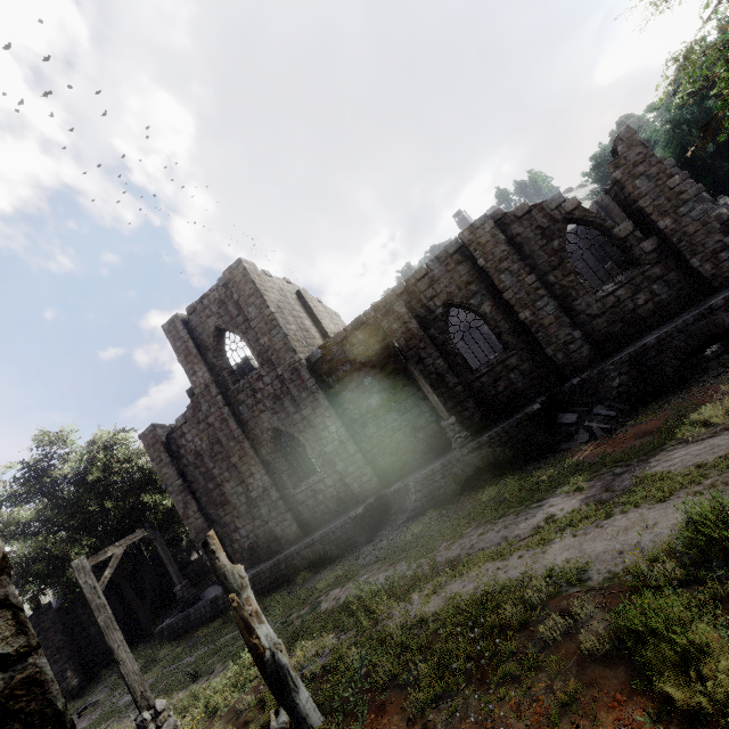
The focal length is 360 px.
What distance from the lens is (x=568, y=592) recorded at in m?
5.96

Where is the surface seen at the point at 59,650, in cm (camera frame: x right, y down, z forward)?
(-1654, 1555, 1978)

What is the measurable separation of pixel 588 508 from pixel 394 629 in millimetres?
4785

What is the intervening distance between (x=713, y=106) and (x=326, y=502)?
3540cm

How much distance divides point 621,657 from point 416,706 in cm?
307

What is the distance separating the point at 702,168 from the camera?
82.9 feet

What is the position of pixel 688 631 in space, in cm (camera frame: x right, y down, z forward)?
(379, 312, 426)

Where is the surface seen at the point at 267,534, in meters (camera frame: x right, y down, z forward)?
(-4.84, 8.46, 18.11)

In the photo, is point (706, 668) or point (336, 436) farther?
point (336, 436)

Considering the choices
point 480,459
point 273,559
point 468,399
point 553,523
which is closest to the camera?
point 553,523

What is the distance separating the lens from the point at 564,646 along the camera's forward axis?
510 cm

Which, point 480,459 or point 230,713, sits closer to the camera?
point 230,713

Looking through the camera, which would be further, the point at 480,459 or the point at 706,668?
the point at 480,459

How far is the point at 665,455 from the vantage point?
309 inches

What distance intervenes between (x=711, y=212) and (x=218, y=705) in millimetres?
25793

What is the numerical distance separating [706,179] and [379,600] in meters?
34.1

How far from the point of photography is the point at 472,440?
13398mm

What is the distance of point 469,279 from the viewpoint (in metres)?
14.9

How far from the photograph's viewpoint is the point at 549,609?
19.2ft

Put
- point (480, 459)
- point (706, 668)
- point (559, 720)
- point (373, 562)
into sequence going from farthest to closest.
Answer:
point (480, 459), point (373, 562), point (559, 720), point (706, 668)

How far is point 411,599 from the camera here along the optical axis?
8.44 m

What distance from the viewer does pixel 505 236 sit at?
14.4m

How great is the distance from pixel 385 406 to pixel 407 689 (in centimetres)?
1071
